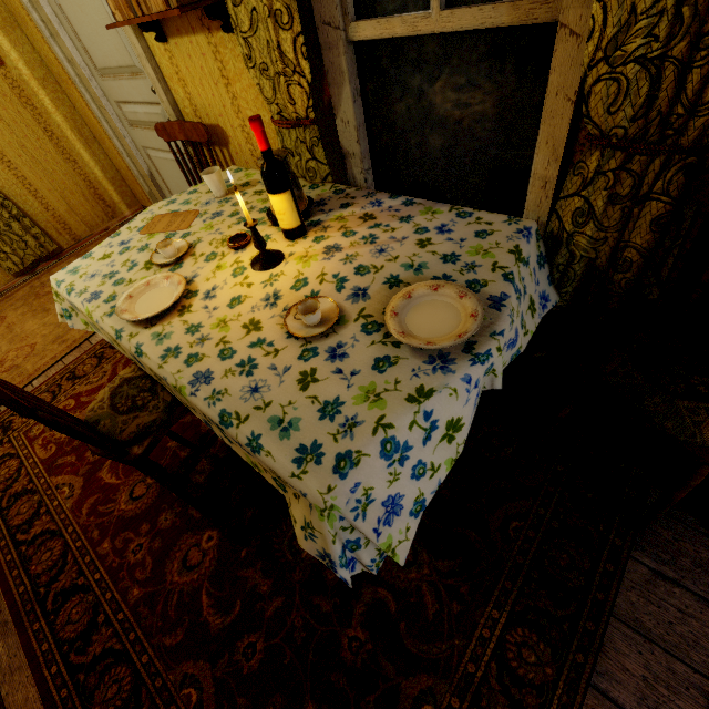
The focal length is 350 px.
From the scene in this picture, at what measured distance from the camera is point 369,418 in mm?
946

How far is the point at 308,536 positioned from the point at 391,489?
0.83 ft

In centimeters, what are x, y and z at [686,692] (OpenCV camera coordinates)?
(104, 106, 111)

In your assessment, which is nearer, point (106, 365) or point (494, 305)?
point (494, 305)

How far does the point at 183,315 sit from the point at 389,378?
0.89 meters

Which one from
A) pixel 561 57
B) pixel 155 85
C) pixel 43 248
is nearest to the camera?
pixel 561 57

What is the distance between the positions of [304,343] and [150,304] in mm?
768

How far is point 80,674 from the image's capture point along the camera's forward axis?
1440 millimetres

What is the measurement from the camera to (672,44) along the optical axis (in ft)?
2.81

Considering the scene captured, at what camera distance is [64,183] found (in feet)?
12.4

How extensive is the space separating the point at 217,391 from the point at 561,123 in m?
1.45

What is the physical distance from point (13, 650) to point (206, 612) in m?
0.89

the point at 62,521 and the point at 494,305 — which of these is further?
the point at 62,521

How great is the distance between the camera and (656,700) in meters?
1.11

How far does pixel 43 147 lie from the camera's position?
3.55 m

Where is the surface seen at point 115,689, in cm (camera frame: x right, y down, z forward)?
(-93, 131, 139)

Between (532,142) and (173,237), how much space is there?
1.71 metres

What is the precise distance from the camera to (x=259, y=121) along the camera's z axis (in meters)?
1.27

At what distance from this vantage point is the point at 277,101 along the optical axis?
5.74 ft

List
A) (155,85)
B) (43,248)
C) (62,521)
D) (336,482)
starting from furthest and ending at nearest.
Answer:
(43,248), (155,85), (62,521), (336,482)

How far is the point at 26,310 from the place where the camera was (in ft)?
11.1

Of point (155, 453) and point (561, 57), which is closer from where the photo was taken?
point (561, 57)

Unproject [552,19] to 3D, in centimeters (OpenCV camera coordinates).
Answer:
(60, -102, 108)
